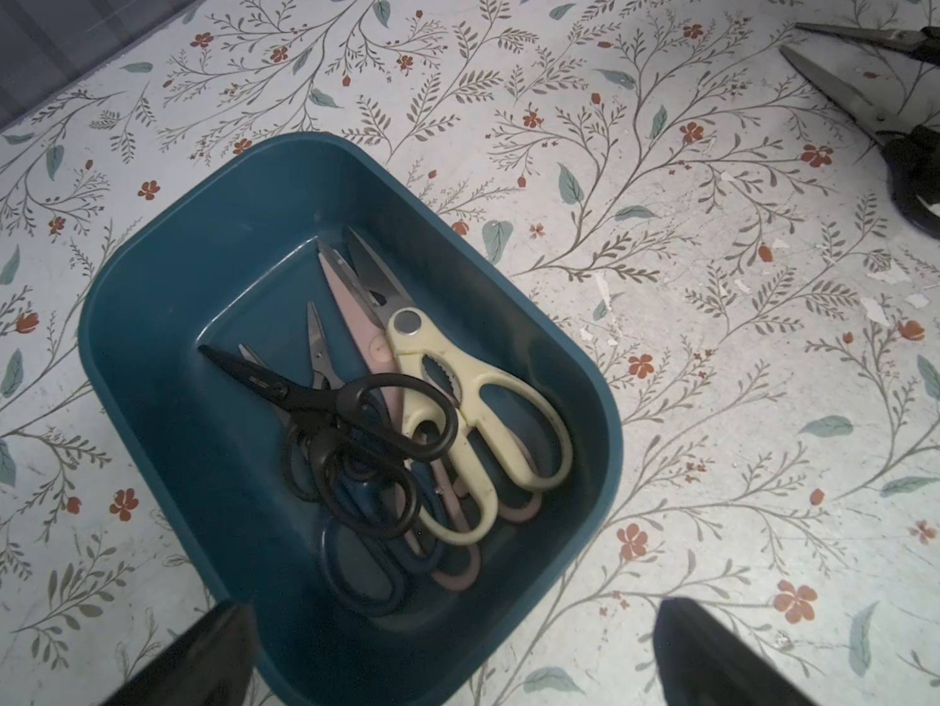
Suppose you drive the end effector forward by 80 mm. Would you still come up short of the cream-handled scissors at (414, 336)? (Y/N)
Y

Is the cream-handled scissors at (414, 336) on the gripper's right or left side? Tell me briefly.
To line up with the cream-handled scissors at (414, 336), the gripper must shift left.

